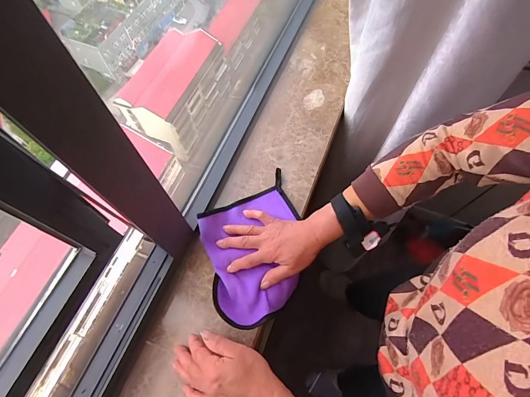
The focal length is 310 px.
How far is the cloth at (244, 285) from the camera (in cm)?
51.1
